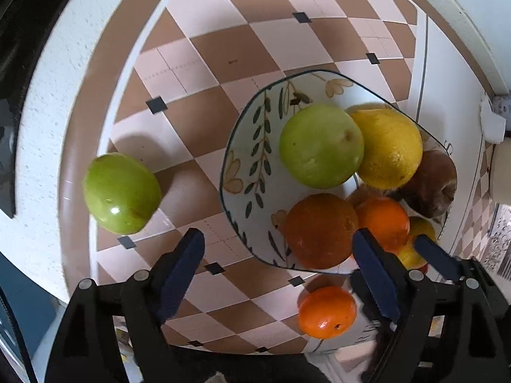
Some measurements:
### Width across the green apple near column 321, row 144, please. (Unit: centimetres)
4.9 cm wide.

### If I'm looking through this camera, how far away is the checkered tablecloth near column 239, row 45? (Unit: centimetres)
Looks like 15.4 cm.

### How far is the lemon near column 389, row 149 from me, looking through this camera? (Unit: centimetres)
It's about 13.3 cm away.

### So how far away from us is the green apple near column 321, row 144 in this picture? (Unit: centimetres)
About 11.5 cm.

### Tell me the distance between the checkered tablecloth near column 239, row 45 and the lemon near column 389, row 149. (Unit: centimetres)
13.9 cm

